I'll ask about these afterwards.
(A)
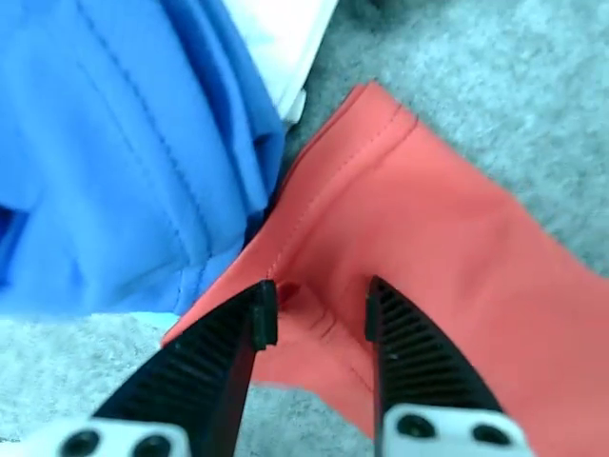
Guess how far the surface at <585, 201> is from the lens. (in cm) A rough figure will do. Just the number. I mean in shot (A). 14
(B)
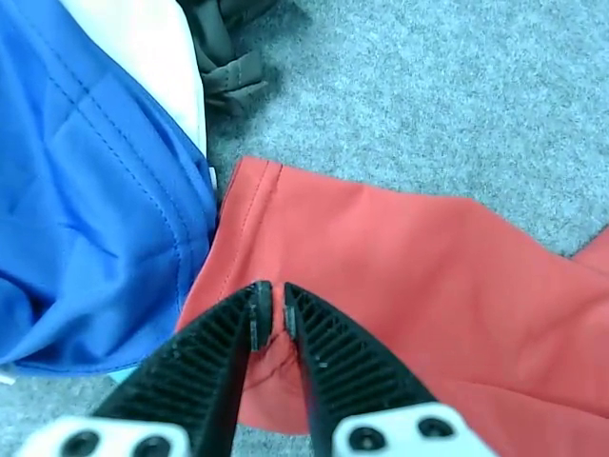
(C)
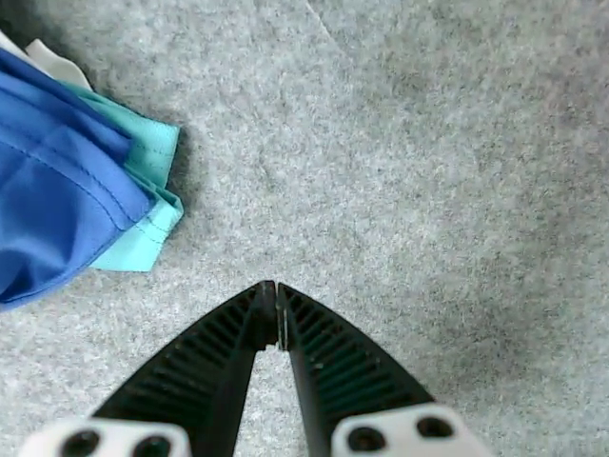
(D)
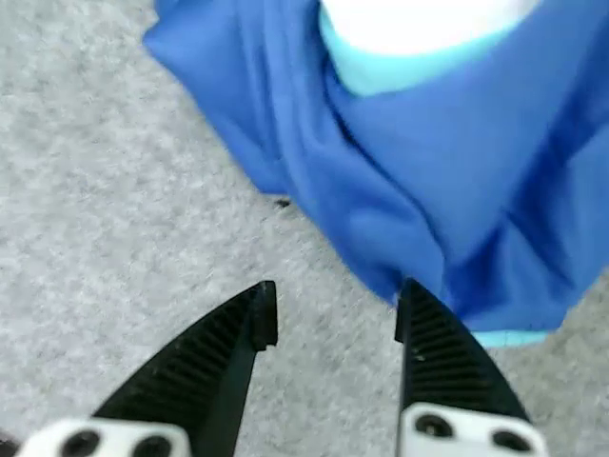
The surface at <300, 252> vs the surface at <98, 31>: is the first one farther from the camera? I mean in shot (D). Yep.
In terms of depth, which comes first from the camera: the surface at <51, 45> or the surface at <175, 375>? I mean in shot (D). surface at <175, 375>
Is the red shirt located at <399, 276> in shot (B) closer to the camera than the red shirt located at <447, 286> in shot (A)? Nope.
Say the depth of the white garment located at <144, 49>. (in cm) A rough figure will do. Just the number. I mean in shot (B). 16
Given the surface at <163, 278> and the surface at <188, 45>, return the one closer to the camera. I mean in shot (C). surface at <188, 45>
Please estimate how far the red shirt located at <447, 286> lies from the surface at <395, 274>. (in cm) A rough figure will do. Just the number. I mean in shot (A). 2
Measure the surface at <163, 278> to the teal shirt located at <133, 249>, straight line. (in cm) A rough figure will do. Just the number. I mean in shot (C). 3
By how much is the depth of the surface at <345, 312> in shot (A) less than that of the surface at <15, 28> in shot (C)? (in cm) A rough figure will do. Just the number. 3
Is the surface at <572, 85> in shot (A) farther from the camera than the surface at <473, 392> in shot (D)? Yep.
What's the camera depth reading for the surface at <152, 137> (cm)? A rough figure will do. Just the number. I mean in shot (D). 18
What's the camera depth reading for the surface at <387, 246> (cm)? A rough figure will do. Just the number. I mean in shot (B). 20
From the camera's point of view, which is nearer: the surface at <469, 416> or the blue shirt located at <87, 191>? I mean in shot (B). blue shirt located at <87, 191>
